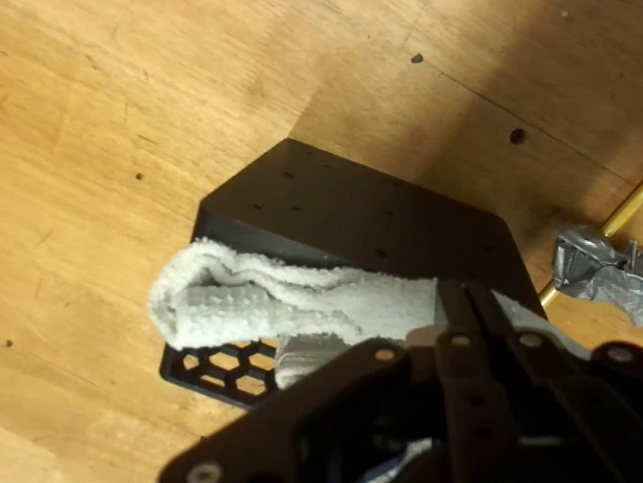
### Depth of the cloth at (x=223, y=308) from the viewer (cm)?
around 17.6 cm

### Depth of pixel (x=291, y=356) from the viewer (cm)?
around 23.0 cm

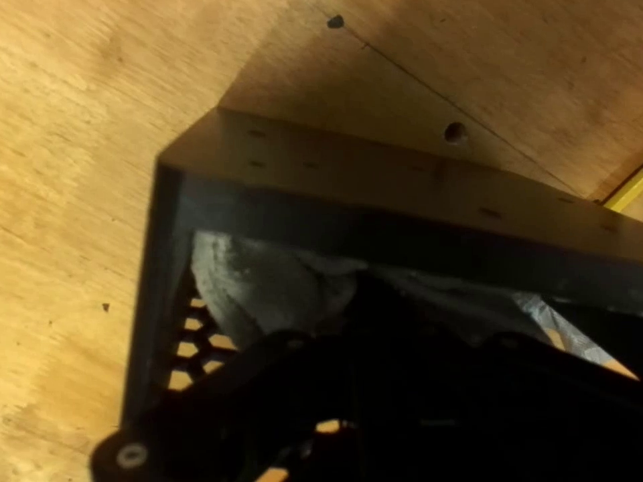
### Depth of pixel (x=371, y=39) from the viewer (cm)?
around 20.5 cm

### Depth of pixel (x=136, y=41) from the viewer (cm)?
around 19.3 cm

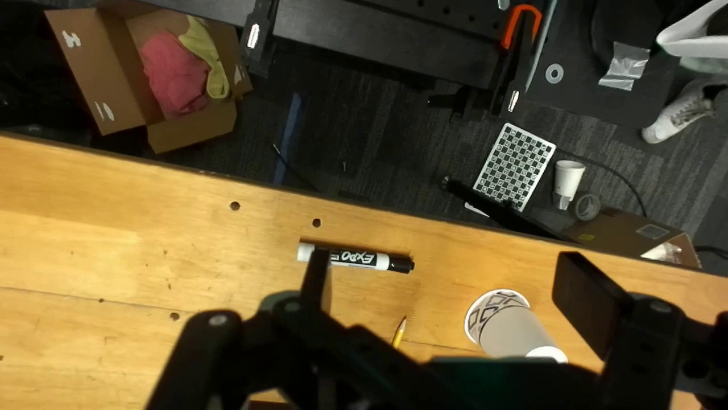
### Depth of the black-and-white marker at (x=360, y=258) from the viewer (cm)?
around 41.6 cm

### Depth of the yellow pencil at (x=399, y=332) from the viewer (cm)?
around 46.0 cm

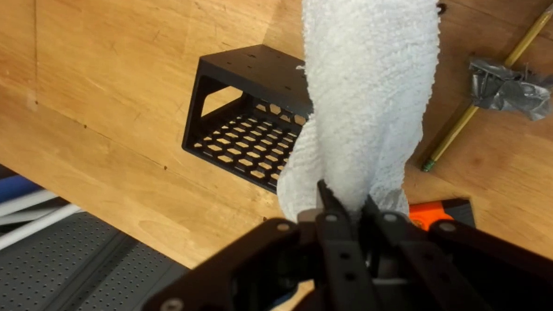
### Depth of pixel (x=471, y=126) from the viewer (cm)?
around 33.0 cm

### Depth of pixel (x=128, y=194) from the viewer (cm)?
around 51.0 cm

